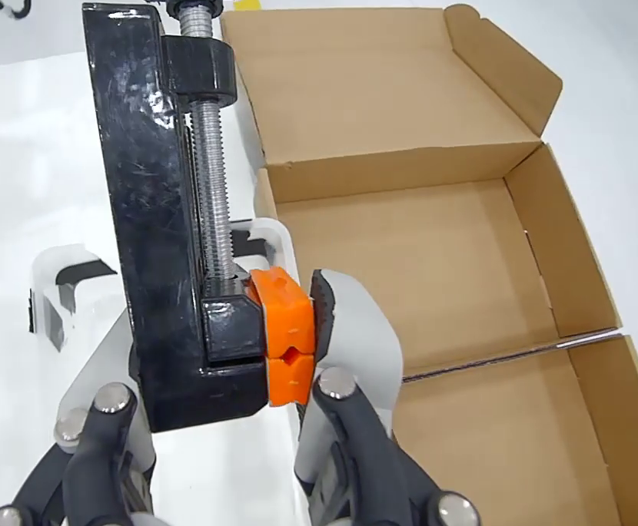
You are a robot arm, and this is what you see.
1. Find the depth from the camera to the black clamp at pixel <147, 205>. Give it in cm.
8.5 centimetres
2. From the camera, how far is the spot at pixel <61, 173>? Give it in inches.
14.6 inches
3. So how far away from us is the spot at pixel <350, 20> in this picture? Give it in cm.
52.0 centimetres
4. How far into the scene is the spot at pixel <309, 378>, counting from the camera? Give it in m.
0.106 metres
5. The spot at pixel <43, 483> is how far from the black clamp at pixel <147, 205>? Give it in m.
0.066 metres
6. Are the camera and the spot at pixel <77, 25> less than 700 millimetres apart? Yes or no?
no
